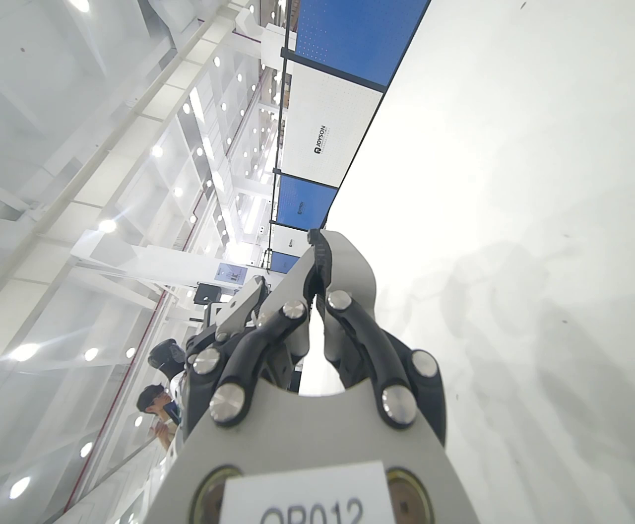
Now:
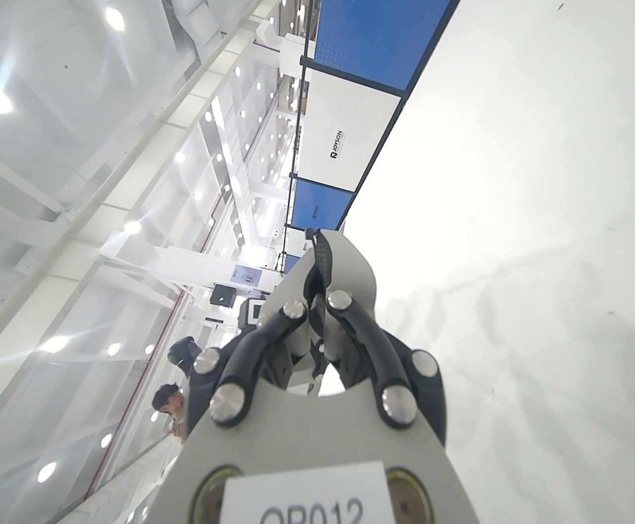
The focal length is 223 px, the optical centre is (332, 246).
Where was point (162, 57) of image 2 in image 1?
[134, 45]
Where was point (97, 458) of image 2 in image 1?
[77, 468]
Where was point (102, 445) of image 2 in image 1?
[82, 455]
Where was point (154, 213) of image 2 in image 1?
[131, 210]
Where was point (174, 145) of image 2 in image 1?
[150, 138]
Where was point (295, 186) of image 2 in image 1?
[280, 182]
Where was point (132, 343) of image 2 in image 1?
[112, 347]
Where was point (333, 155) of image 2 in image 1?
[317, 150]
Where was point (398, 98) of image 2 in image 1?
[379, 93]
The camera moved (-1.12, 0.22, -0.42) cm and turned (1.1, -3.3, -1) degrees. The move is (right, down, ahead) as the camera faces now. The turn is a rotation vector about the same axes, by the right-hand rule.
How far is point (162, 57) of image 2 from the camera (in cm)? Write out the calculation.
Match in image 1: (134, 45)
Lens distortion: small
Without the rotation = (134, 45) rotated by (-1.1, 3.3, 1) degrees = (162, 59)
Shift in y = 59 - 57 = 2 px, too small to triangulate
Estimated depth ~ 390.1 cm
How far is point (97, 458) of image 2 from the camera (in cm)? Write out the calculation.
Match in image 1: (77, 468)
Lens distortion: too large to triangulate
Estimated depth ~ 394.2 cm
